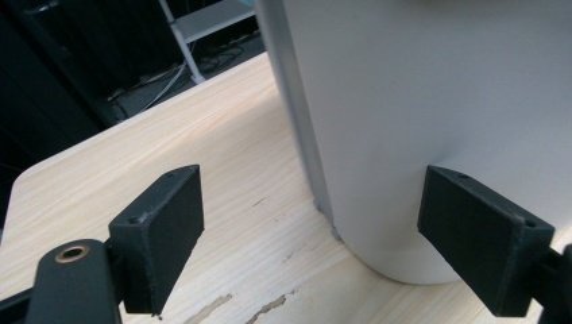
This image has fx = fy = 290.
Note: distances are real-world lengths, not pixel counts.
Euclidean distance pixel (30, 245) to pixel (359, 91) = 13 in
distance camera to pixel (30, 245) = 11 in
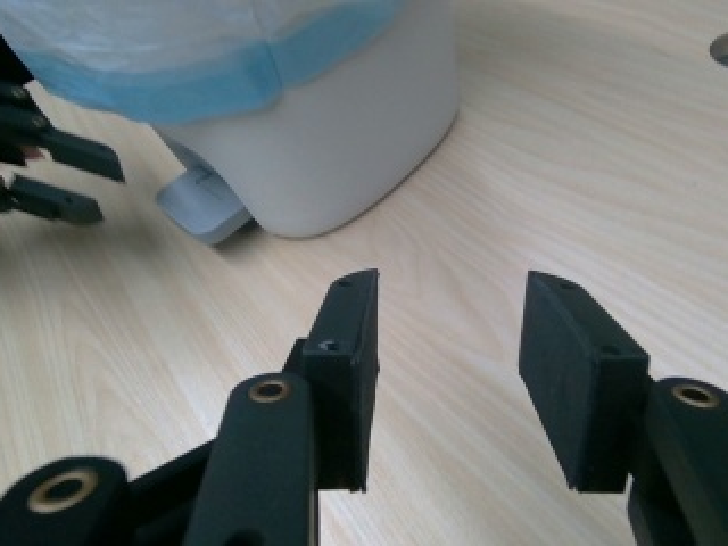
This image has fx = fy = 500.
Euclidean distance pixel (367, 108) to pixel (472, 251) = 4 in
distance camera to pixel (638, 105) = 12 in
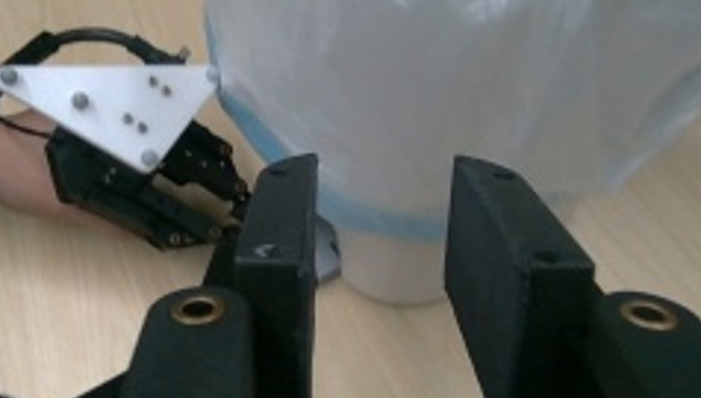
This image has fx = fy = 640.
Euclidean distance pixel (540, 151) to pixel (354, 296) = 7 in
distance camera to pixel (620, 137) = 10 in
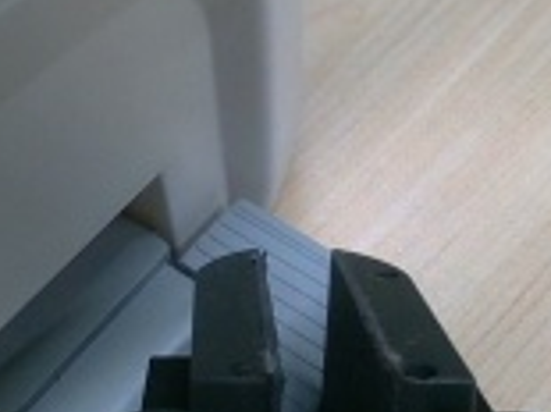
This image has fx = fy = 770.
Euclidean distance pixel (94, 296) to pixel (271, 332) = 1 in
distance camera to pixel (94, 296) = 4 in
